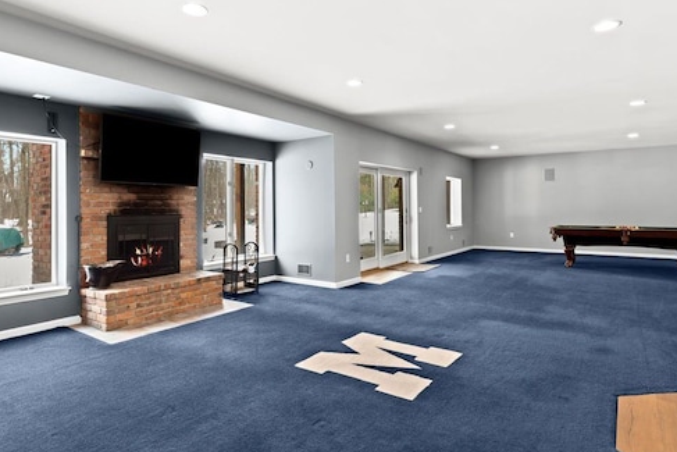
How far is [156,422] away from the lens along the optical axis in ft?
8.08

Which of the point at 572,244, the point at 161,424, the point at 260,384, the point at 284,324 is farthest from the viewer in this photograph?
the point at 572,244

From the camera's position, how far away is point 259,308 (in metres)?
5.16

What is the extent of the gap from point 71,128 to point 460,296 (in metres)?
5.07

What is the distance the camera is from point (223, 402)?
107 inches

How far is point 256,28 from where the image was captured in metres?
3.16

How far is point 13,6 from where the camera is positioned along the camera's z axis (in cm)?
267

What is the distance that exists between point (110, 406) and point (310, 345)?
65.1 inches

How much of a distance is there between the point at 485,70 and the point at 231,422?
3837mm

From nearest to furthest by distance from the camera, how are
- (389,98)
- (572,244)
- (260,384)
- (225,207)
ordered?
(260,384) → (389,98) → (225,207) → (572,244)

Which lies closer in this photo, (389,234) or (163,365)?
(163,365)

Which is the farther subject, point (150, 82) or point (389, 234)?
point (389, 234)

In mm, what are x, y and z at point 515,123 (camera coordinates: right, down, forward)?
(2838, -1673, 6980)

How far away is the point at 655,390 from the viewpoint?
301 cm

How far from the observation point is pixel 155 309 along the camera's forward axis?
15.0ft

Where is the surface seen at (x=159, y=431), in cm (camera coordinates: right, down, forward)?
(-98, 112, 236)

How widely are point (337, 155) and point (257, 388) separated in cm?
408

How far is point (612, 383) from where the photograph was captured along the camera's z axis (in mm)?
3101

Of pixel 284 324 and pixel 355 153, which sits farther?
pixel 355 153

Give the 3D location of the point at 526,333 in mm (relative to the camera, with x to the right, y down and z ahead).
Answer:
(1779, 1009, 4241)

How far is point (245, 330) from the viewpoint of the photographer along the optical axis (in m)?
4.25

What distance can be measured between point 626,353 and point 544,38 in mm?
2653

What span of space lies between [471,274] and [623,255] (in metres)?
4.83
